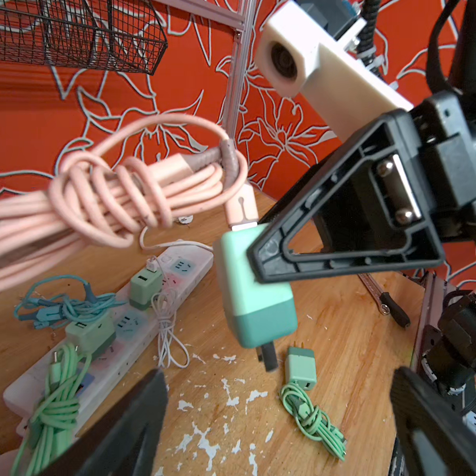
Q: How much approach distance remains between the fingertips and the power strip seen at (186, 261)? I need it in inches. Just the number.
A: 13.4
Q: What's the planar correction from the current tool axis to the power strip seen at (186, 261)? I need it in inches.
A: 6.2 to the left; 6.8 down
